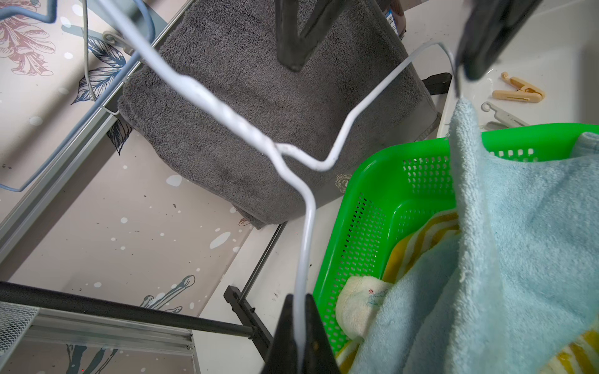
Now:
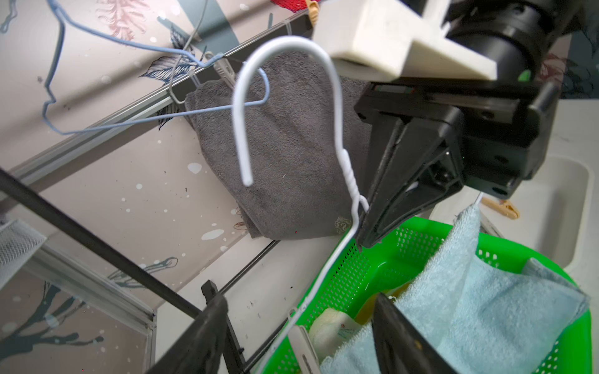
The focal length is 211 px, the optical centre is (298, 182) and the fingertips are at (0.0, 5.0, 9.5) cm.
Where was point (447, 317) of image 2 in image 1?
[491, 243]
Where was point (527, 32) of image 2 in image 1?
out of view
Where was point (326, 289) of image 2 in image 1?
[342, 257]
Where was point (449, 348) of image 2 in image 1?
[503, 281]
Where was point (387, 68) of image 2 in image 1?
out of view
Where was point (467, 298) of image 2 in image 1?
[505, 212]
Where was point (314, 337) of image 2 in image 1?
[342, 314]
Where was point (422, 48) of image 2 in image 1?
out of view
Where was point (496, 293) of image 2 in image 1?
[543, 193]
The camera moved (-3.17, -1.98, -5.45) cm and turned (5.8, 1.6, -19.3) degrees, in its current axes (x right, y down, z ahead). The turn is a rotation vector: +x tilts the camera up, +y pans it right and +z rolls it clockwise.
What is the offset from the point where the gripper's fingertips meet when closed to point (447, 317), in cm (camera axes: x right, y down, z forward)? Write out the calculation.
Match in image 1: (491, 243)
Lens distortion: small, but non-square pixels can throw off triangulation
Estimated depth ~ 21.5 cm
Right of the camera ~ 15.2 cm
Down from the camera ~ 12.9 cm
Offset = (right, down, depth) - fingertips = (15.2, 12.9, 21.5) - (0.0, 5.0, 9.5) = (15.2, 7.9, 12.0) cm
Between the fingers? no
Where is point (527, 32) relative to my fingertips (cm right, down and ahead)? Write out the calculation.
Match in image 1: out of view, so can't triangulate
Estimated depth ~ 11.6 cm
Right of the camera ~ 12.7 cm
Down from the camera ~ -7.8 cm
Offset = (right, down, depth) - fingertips = (12.7, -7.8, 11.6) - (0.0, 5.0, 9.5) = (12.7, -12.8, 2.1) cm
Between the fingers? no
